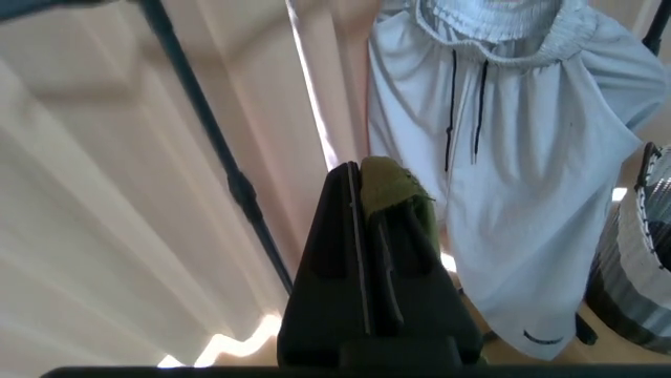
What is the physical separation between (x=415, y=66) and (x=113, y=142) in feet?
1.748

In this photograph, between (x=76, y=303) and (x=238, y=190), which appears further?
(x=76, y=303)

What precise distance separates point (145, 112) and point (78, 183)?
18.8 centimetres

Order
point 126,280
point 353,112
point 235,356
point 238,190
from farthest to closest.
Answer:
1. point 235,356
2. point 126,280
3. point 353,112
4. point 238,190

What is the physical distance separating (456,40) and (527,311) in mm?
559

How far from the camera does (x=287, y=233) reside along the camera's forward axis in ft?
2.972

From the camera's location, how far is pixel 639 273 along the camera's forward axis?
2.417 ft

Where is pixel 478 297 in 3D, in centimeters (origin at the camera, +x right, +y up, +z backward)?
(32.5, -24.8, -75.3)

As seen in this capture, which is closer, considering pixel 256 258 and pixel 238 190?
pixel 238 190

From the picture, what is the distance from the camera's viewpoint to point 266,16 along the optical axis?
524mm

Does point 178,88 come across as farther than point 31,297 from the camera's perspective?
No

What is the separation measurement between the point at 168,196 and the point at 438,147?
0.547 meters

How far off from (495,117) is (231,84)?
444mm

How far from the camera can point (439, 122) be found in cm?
57.8

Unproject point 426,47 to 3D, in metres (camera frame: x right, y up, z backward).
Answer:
(0.141, 0.209, -0.513)

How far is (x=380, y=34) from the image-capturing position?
0.561 metres

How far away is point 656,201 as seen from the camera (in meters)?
0.992

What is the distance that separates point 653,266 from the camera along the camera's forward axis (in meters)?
0.683

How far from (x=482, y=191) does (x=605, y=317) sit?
738 mm

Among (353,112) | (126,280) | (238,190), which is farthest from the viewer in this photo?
(126,280)

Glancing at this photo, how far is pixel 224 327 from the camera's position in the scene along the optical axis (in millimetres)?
1053

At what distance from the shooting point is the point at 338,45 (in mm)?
558

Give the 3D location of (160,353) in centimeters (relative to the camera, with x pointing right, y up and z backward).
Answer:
(-53.6, -52.2, -105.1)
